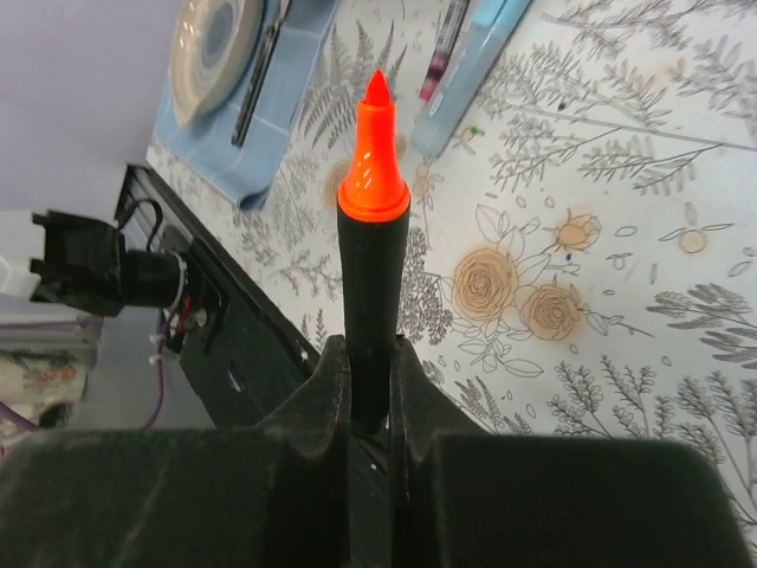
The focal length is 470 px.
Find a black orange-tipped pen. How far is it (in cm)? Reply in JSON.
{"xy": [374, 194], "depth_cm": 9.6}
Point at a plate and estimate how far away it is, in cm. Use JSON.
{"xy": [217, 32], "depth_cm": 51.2}
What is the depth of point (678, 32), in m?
0.194
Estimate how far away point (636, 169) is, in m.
0.200
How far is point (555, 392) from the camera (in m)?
0.215
